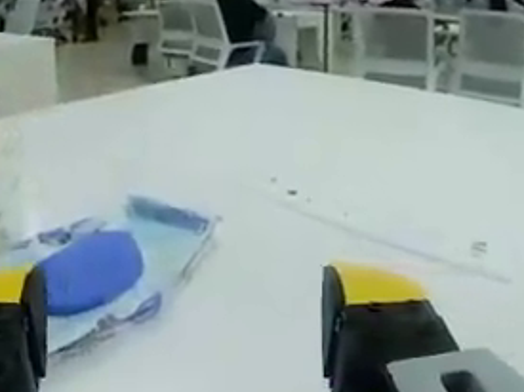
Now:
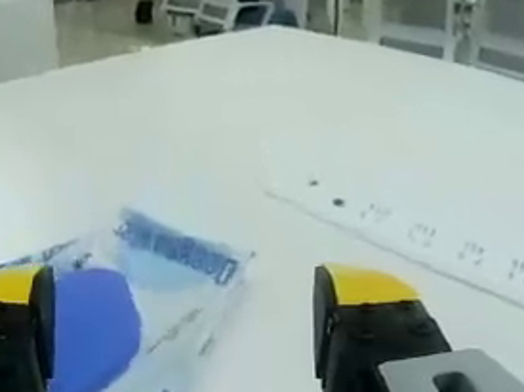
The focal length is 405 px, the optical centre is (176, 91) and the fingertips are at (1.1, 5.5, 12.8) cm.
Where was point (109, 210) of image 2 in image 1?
[118, 200]
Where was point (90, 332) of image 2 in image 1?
[103, 267]
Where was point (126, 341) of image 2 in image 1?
[132, 271]
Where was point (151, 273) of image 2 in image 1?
[150, 232]
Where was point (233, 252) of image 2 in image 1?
[206, 216]
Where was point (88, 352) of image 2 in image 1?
[101, 278]
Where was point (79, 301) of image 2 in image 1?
[95, 250]
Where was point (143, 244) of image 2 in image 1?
[145, 216]
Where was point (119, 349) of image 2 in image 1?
[126, 276]
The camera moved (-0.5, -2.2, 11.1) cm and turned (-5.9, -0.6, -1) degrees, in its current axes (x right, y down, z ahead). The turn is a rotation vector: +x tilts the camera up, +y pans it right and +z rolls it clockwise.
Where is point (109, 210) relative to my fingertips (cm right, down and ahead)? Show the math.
Match in image 1: (118, 200)
Lens distortion: small
With the camera's turn undone = (118, 200) rotated by (5.9, 0.6, 1) degrees = (122, 155)
Shift in y = 155 − 210 = -55 px
Pixels from centre = 155 − 91 = 64 px
Depth = (focal length × move down − pixels from centre × move ahead) / shift = (405 × (-2.2) − 64 × 11.1) / (-55) = (-891 − 710.4) / (-55) = -1601.4 / (-55) = 29.1 cm
Right of the camera ≈ -5.0 cm
Down from the camera ≈ 8.9 cm
Offset = (right, down, depth) − fingertips = (-5.0, 8.9, 29.1) − (1.1, 5.5, 12.8) = (-6.1, 3.4, 16.3) cm
Between the fingers? no
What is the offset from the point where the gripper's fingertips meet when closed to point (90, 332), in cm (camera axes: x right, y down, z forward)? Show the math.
Match in image 1: (103, 267)
Lens distortion: too large to triangulate
Estimated depth ≈ 16.9 cm
Right of the camera ≈ -4.2 cm
Down from the camera ≈ 11.8 cm
Offset = (right, down, depth) − fingertips = (-4.2, 11.8, 16.9) − (1.1, 5.5, 12.8) = (-5.3, 6.3, 4.1) cm
Between the fingers? no
